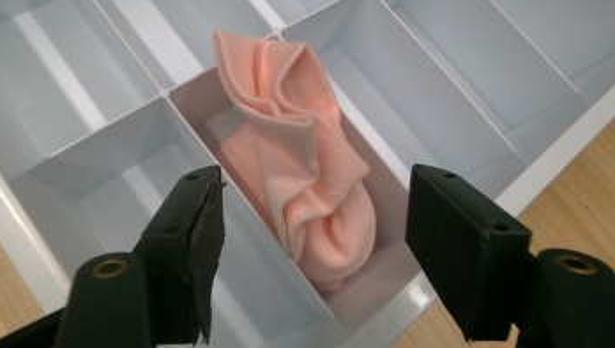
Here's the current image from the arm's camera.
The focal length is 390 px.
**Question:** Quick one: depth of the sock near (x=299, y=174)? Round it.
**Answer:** Approx. 14 cm.

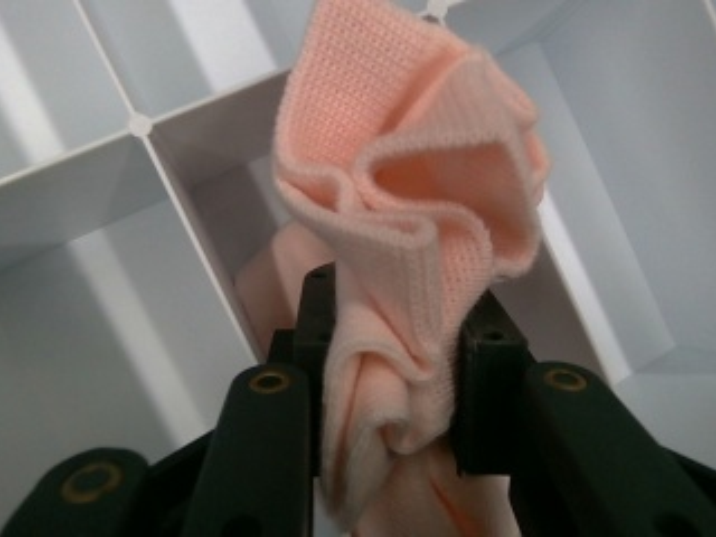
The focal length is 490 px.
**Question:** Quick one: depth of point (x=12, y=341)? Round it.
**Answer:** Approx. 12 cm.

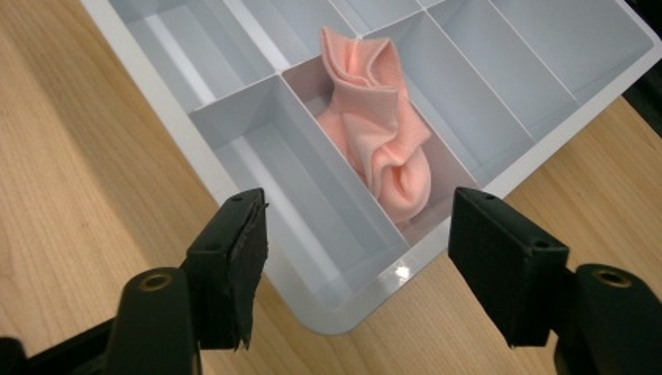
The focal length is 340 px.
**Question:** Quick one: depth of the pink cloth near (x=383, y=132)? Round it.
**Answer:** Approx. 17 cm.

